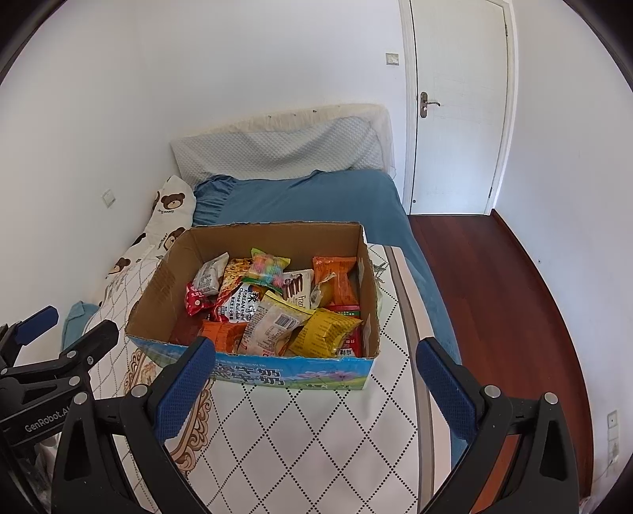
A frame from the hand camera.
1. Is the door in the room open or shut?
Shut
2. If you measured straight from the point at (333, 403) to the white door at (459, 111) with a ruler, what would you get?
Approx. 1.620 metres.
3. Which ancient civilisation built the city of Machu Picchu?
The Inca
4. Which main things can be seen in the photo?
Box, snack packets, bed, patterned cloth, door, robot grippers
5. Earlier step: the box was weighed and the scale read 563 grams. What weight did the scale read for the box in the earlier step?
The scale read 563 grams.
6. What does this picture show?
A robot's grippers reach toward a box of packaged snacks on a patterned cloth, with a blue-covered bed and a white door behind it.
